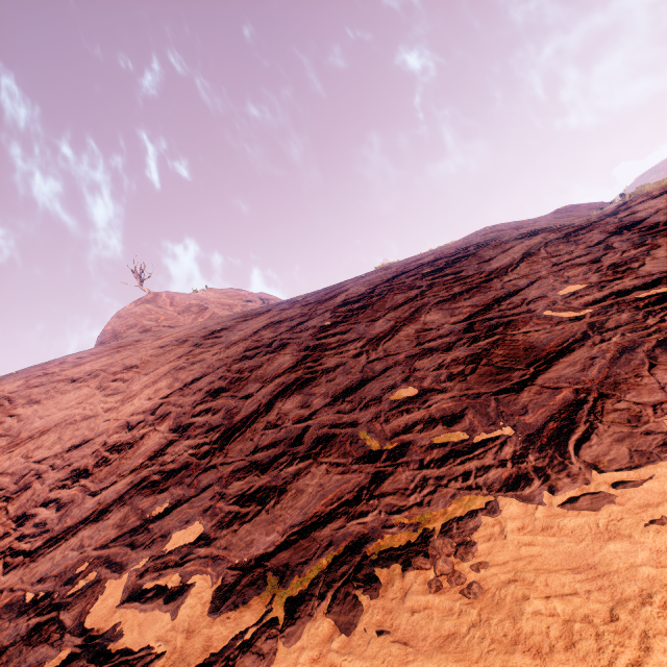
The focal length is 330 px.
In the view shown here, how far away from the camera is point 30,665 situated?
2.87m

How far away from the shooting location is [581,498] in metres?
2.04

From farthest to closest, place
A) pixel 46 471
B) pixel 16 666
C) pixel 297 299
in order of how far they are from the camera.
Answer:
pixel 297 299 → pixel 46 471 → pixel 16 666

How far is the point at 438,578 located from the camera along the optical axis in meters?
1.93

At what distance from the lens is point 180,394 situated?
7.96 metres

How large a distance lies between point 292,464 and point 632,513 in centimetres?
322

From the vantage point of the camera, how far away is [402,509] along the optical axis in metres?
2.73

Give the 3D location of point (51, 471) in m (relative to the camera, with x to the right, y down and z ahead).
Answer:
(-6.05, 2.96, 7.16)

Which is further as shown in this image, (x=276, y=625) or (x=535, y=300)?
(x=535, y=300)

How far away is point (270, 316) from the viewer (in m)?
10.8

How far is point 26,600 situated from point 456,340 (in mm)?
6382

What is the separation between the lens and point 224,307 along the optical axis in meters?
27.0

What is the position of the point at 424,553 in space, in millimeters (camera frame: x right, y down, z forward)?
(600, 1451, 2195)

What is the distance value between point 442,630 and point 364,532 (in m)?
1.09

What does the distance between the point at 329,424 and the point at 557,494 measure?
2.80 meters

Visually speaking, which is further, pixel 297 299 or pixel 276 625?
pixel 297 299

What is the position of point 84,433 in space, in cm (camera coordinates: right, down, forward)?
(-606, 243, 813)

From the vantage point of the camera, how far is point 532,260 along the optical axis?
6652 mm

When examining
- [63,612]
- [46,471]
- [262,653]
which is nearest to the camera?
[262,653]

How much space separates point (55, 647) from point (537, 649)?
13.0 ft

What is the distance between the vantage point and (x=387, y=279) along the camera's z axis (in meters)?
9.45

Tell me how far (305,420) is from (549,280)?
4565 mm

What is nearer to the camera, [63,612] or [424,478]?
[424,478]
